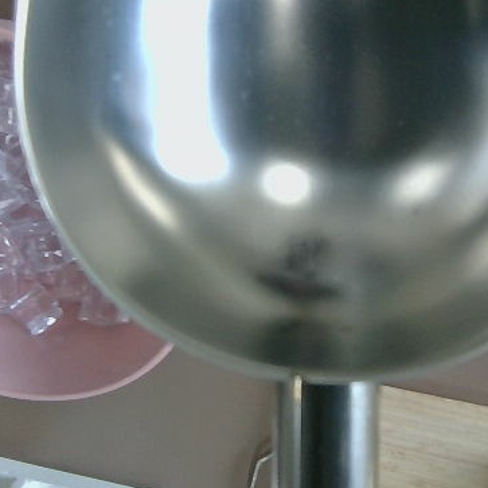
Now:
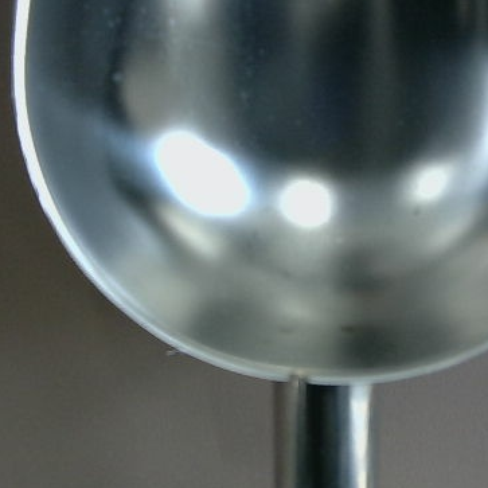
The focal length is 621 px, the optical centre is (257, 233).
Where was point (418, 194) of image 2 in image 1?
moved
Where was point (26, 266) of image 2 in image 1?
out of view
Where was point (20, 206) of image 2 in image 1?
out of view
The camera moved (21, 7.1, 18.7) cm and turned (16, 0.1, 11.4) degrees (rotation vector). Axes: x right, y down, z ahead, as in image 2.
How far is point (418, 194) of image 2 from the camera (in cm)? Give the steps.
In image 1: it moved, so can't triangulate
Estimated depth ≈ 13.5 cm
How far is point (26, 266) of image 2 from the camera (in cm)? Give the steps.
In image 1: out of view, so can't triangulate
Estimated depth ≈ 15.7 cm
